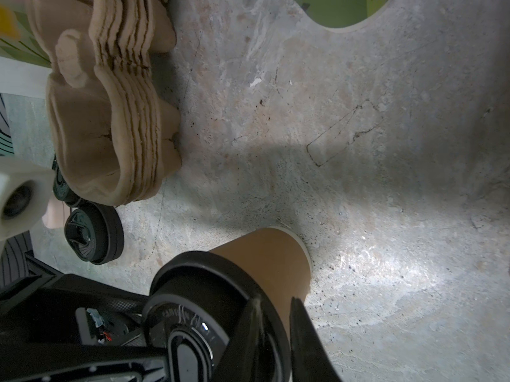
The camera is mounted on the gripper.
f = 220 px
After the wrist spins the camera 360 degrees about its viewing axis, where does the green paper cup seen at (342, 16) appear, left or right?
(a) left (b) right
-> b
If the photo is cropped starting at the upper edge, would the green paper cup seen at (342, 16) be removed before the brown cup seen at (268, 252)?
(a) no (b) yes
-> b
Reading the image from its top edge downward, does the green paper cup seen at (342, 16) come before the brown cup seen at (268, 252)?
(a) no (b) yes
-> b
